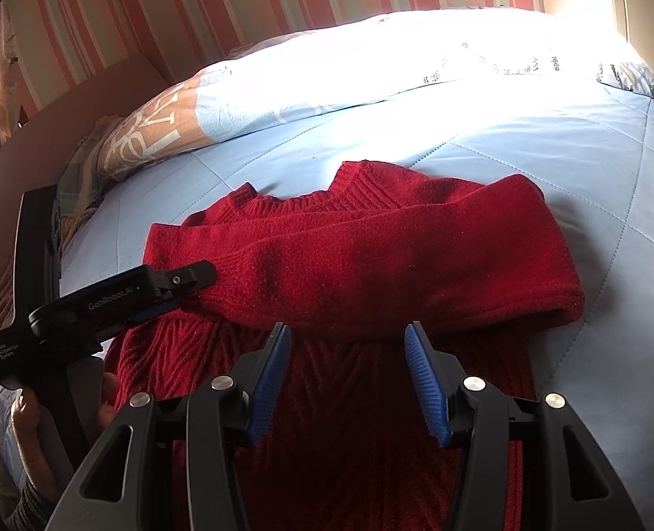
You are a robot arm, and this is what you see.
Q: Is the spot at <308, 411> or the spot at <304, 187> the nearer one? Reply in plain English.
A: The spot at <308, 411> is nearer the lens.
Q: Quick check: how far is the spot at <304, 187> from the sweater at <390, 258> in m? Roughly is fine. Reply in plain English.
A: Estimated: 0.19 m.
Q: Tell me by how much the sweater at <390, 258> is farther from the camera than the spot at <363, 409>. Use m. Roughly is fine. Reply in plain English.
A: It's 0.03 m farther away.
